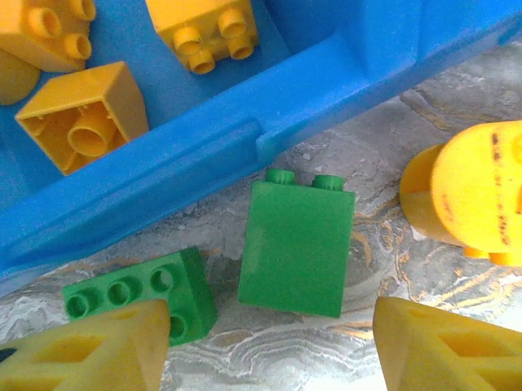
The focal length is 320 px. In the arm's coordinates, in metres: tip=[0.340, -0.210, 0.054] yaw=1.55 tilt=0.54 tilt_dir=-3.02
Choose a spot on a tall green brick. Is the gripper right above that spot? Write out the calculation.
Tall green brick: at (295, 248)
Spot straight below the gripper: (270, 312)
Error right in the image ≈ 0.008 m
Error up in the image ≈ 0.019 m
Image right, in the arm's axes = (cos(yaw), sin(yaw)) = (cos(1.55), sin(1.55)) = (0.021, 1.000)
Image up, in the arm's axes = (-sin(yaw), cos(yaw)) = (-1.000, 0.021)
Move = error right × image right + error up × image up = 0.008 × (0.021, 1.000) + 0.019 × (-1.000, 0.021) = (-0.019, 0.008) m
Goal = tip + move = (0.340, -0.210) + (-0.019, 0.008) = (0.321, -0.202) m
Length of the move = √((-0.019)² + 0.008²) = 0.021 m
Lined up (within 0.02 m)? 0.021 ≥ 0.02, so no
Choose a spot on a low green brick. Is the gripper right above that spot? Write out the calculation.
Low green brick: at (134, 288)
Spot straight below the gripper: (270, 312)
Error right in the image ≈ -0.049 m
Error up in the image ≈ 0.003 m
Image right, in the arm's axes = (cos(yaw), sin(yaw)) = (cos(1.55), sin(1.55)) = (0.021, 1.000)
Image up, in the arm's axes = (-sin(yaw), cos(yaw)) = (-1.000, 0.021)
Move = error right × image right + error up × image up = -0.049 × (0.021, 1.000) + 0.003 × (-1.000, 0.021) = (-0.004, -0.049) m
Goal = tip + move = (0.340, -0.210) + (-0.004, -0.049) = (0.336, -0.259) m
Length of the move = √((-0.004)² + (-0.049)²) = 0.049 m
Lined up (within 0.02 m)? 0.049 ≥ 0.02, so no
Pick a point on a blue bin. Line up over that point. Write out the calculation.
Blue bin: at (205, 155)
Spot straight below the gripper: (270, 312)
Error right in the image ≈ -0.014 m
Error up in the image ≈ 0.043 m
Image right, in the arm's axes = (cos(yaw), sin(yaw)) = (cos(1.55), sin(1.55)) = (0.021, 1.000)
Image up, in the arm's axes = (-sin(yaw), cos(yaw)) = (-1.000, 0.021)
Move = error right × image right + error up × image up = -0.014 × (0.021, 1.000) + 0.043 × (-1.000, 0.021) = (-0.043, -0.013) m
Goal = tip + move = (0.340, -0.210) + (-0.043, -0.013) = (0.297, -0.223) m
Length of the move = √((-0.043)² + (-0.013)²) = 0.045 m
Lined up before the move (within 0.02 m)? 0.045 ≥ 0.02, so no
